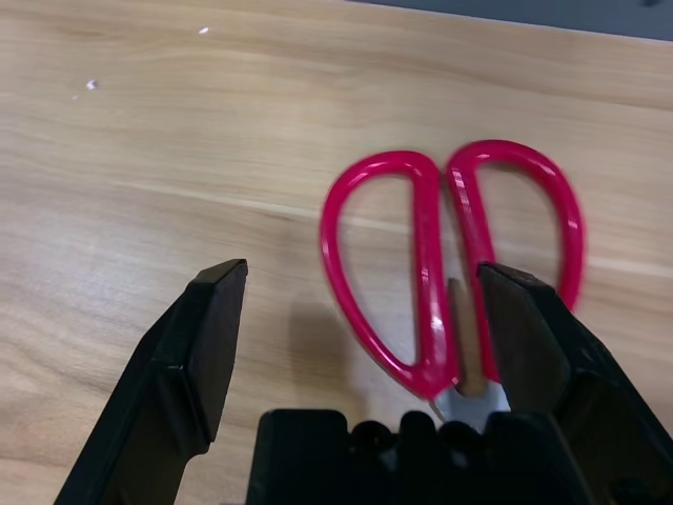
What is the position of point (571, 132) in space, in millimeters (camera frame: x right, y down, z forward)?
(89, -46, 156)

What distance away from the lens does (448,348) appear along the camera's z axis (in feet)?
0.439

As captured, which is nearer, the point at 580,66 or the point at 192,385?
the point at 192,385

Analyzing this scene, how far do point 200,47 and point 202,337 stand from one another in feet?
0.457

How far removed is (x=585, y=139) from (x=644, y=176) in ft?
0.079

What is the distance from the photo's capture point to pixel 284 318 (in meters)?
0.142

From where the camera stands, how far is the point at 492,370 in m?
0.133

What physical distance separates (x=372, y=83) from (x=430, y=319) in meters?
0.096

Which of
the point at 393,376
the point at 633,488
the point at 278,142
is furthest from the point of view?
the point at 278,142

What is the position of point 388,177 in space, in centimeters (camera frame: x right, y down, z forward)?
(2.0, -2.9, 15.5)

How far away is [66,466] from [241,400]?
5.8 cm

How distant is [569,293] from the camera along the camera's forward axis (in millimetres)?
139

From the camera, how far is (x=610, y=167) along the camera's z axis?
151mm

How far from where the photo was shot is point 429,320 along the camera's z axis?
136 mm

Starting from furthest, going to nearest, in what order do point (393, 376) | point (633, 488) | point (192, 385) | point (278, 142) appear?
point (278, 142)
point (393, 376)
point (192, 385)
point (633, 488)

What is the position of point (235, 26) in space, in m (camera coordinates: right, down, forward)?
(-0.043, -0.097, 0.177)

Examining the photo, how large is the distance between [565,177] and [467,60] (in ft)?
0.200

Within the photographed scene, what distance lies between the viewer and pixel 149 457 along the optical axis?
0.238ft

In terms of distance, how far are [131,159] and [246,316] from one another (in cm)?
7.9

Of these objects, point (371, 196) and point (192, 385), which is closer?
point (192, 385)

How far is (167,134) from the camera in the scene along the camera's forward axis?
0.544ft

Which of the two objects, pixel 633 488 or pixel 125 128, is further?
pixel 125 128

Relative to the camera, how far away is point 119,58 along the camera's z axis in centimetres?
17.7
